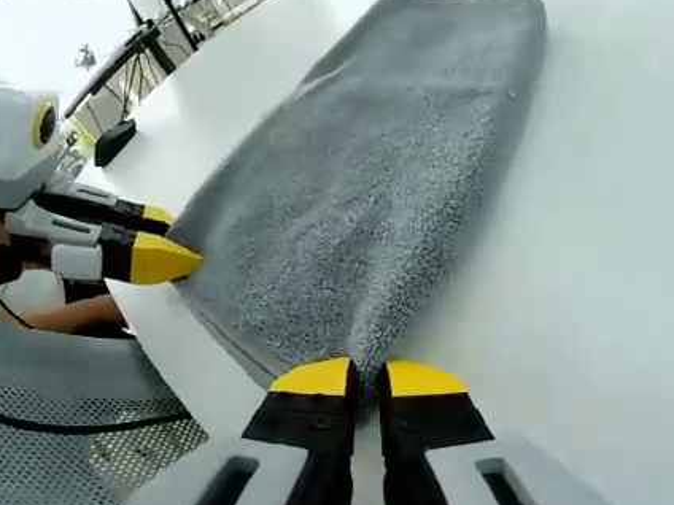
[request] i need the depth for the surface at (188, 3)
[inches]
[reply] Roughly 65.5 in
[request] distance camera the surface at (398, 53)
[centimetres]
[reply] Roughly 23.5 cm
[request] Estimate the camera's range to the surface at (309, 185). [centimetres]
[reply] Roughly 19.8 cm
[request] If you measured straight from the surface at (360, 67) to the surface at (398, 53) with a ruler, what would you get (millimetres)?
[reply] Roughly 34 mm
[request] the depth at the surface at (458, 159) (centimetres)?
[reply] Roughly 16.3 cm
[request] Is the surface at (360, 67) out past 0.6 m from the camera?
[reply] No
